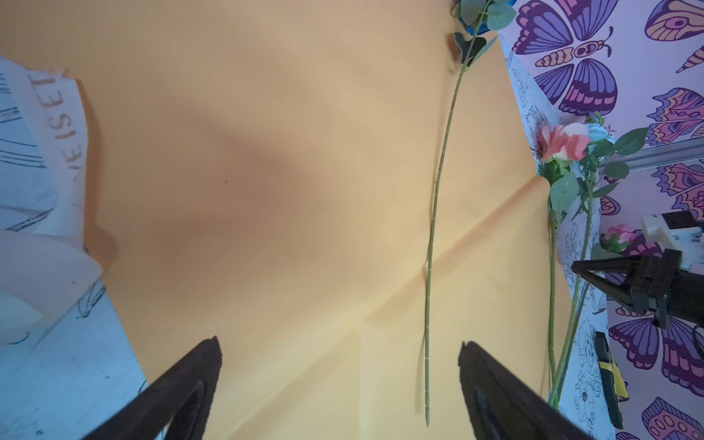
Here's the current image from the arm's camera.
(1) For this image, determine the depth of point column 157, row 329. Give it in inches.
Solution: Point column 157, row 329 appears at a camera distance of 5 in.
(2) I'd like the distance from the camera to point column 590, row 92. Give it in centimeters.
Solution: Looking through the camera, point column 590, row 92 is about 52 cm away.
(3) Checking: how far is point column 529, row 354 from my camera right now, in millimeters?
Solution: Measured from the camera, point column 529, row 354 is 346 mm away.
